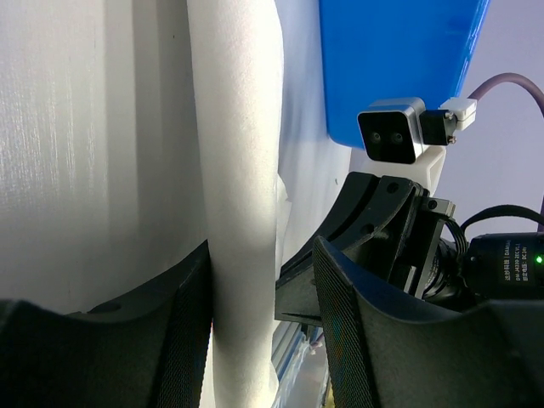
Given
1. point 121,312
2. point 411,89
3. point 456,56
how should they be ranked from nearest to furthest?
point 121,312, point 456,56, point 411,89

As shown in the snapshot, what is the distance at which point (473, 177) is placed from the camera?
2.311 ft

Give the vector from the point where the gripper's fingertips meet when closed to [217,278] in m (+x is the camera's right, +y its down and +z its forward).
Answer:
(-0.017, 0.008, -0.030)

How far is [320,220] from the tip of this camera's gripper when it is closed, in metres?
0.32

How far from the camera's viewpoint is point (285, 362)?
399 mm

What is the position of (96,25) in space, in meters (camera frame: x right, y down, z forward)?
(-0.049, -0.050, 0.092)

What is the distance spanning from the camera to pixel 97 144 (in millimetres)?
98

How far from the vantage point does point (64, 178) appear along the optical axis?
90 mm

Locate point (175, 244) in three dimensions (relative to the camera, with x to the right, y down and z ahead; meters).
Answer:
(-0.043, 0.017, 0.146)

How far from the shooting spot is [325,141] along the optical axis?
41.5cm

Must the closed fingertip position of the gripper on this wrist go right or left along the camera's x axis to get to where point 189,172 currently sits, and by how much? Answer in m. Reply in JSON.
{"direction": "left", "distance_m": 0.033}

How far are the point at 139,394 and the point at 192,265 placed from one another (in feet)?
0.16

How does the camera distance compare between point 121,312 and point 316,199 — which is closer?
point 121,312

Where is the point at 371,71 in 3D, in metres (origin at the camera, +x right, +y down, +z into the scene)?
(0.092, -0.126, 0.312)

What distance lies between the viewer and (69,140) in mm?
90

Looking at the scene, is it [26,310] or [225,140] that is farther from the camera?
[225,140]

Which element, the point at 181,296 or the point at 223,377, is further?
the point at 223,377

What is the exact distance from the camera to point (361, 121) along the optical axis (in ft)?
0.81

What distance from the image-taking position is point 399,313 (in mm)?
69

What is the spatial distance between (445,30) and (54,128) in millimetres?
276

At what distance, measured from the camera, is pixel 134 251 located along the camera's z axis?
0.399ft

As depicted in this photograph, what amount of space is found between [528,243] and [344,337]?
20.2 centimetres

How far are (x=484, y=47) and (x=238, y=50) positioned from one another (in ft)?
2.47

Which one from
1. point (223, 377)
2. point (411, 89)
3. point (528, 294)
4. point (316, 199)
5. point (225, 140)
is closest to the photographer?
point (225, 140)

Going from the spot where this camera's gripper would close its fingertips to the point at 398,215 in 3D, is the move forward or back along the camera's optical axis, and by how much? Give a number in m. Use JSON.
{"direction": "forward", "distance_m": 0.061}

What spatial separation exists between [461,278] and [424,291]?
4.4 cm

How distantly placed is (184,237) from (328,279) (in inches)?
2.75
